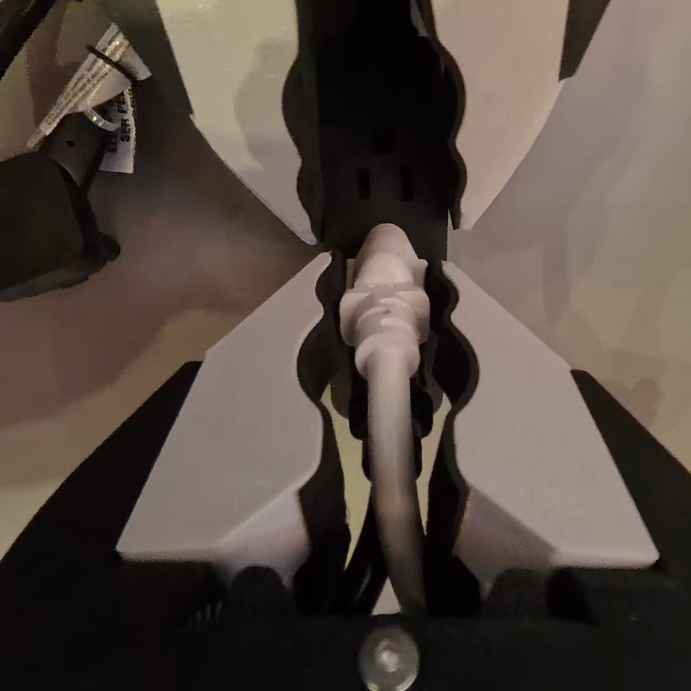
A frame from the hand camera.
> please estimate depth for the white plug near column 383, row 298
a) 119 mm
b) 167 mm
a
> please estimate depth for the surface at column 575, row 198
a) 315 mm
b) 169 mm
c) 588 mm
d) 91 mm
b
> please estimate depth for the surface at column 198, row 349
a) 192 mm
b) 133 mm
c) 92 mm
a
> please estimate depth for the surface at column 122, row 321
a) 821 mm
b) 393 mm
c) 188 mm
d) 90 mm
c
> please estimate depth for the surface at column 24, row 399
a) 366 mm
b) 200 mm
b
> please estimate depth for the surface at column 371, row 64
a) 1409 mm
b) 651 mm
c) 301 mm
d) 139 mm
d
